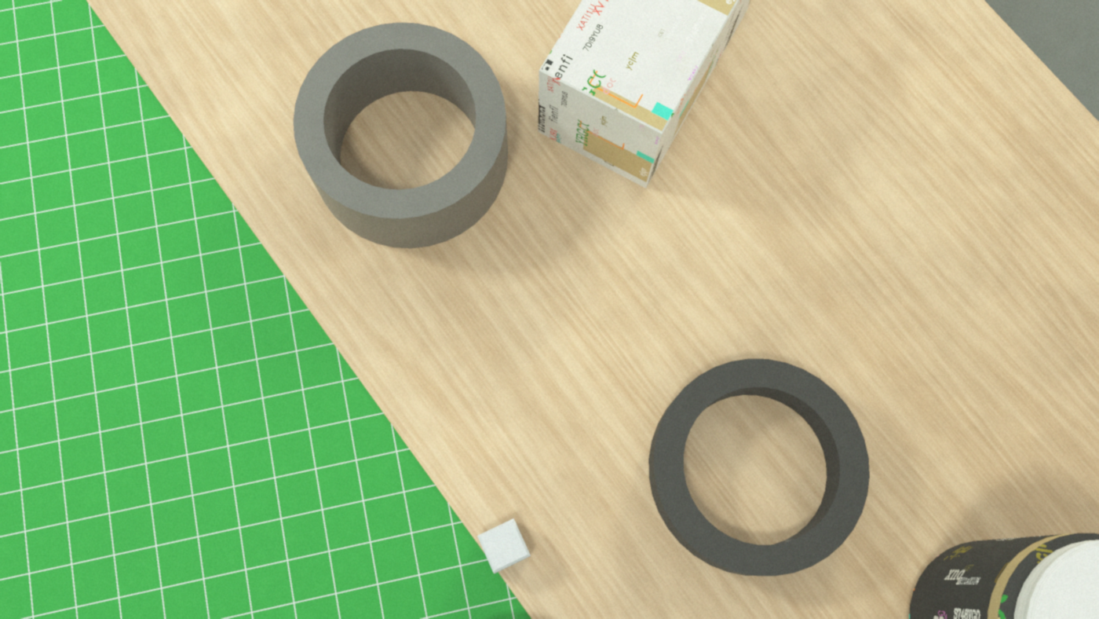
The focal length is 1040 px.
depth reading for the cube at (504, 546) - 50 cm
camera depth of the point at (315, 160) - 51 cm
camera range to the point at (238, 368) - 54 cm
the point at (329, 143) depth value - 53 cm
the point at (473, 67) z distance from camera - 53 cm
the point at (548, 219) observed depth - 56 cm
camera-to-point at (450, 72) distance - 53 cm
